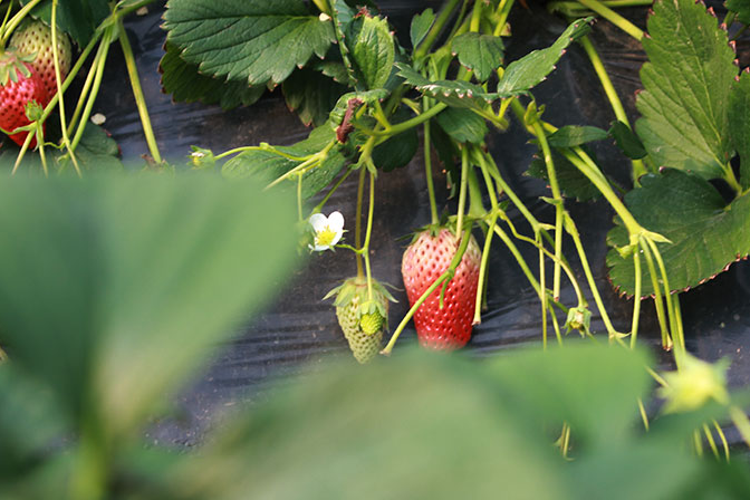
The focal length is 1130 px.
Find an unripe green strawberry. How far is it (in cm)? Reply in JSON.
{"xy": [362, 315], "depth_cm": 37.1}
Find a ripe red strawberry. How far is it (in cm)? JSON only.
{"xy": [458, 292], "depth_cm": 40.1}
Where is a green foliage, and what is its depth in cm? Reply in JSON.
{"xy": [704, 151], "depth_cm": 39.3}
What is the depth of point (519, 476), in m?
0.139
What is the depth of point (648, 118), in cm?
39.8
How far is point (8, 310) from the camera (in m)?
0.144
